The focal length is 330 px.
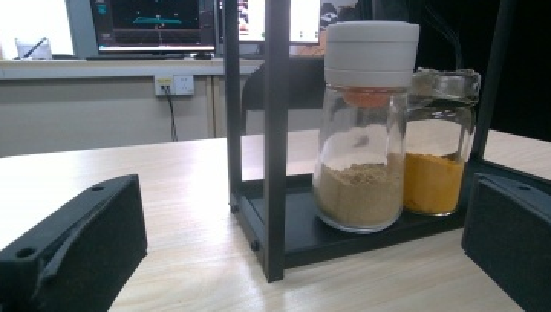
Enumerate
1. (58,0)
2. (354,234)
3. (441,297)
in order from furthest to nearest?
1. (58,0)
2. (354,234)
3. (441,297)

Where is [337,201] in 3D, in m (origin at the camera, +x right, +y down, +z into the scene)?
(0.047, 0.034, 0.253)

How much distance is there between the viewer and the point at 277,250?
22.4 centimetres

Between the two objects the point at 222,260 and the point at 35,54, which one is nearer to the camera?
the point at 222,260

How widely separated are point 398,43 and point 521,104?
148.4 centimetres

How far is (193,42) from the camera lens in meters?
1.920

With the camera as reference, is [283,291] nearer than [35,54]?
Yes

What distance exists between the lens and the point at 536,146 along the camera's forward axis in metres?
0.568

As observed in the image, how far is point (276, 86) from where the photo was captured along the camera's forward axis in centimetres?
19.8

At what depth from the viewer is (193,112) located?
1.677 meters

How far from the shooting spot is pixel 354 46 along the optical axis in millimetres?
216

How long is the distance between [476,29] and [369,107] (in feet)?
5.590

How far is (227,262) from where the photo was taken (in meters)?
0.249

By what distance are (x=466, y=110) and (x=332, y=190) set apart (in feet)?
0.437

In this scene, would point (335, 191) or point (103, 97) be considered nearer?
point (335, 191)

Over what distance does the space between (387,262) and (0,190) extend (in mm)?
426

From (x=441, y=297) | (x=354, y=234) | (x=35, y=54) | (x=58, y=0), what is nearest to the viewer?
(x=441, y=297)

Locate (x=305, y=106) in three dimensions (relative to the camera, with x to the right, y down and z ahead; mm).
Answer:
(110, -182, 1231)

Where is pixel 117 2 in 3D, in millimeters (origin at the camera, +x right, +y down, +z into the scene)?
(-813, -790, 1708)

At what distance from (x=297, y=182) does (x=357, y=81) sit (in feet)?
0.523

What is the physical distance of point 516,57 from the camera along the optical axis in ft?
4.520

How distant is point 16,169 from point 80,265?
0.505m

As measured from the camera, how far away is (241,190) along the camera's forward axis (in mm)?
325
